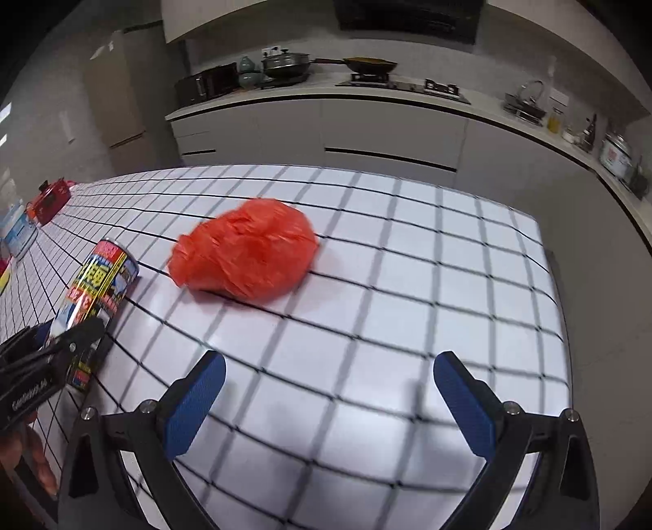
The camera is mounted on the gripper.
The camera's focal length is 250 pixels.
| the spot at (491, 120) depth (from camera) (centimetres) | 84.0 |
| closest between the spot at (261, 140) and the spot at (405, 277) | spot at (405, 277) |
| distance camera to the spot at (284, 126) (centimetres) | 126.2 |
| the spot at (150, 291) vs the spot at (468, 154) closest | spot at (150, 291) |
